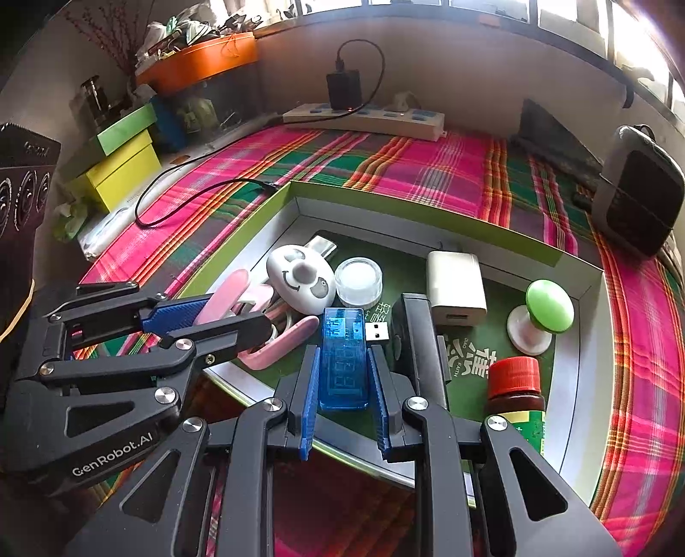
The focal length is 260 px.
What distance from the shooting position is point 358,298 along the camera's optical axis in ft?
0.482

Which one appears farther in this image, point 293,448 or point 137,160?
point 137,160

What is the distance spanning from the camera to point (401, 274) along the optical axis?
0.550 feet

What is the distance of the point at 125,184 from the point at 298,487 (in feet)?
1.697

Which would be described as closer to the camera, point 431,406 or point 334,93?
point 431,406

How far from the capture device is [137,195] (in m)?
0.333

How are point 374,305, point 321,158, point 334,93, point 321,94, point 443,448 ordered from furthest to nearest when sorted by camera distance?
point 321,94 → point 334,93 → point 321,158 → point 374,305 → point 443,448

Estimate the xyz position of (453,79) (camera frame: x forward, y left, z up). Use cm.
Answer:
(28.9, -17.6, 32.7)

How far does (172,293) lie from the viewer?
18.6 centimetres

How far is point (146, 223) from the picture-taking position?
26.4 centimetres

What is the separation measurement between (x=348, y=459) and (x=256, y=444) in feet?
0.121

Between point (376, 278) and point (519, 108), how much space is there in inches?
15.36

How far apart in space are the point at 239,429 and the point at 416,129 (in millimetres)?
369

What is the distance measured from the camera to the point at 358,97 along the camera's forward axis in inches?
13.36

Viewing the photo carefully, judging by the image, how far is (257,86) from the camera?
1.444ft

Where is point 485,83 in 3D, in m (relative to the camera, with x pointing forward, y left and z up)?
(0.267, -0.221, 0.313)

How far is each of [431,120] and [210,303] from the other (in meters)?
0.351

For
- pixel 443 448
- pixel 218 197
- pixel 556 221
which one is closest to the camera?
pixel 443 448

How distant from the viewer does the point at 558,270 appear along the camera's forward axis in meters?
0.129

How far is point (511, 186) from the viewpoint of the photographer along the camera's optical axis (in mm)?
229

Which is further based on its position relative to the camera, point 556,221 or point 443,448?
point 556,221

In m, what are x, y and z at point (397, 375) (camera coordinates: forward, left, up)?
(0.096, -0.022, -0.034)

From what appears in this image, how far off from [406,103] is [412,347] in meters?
0.381
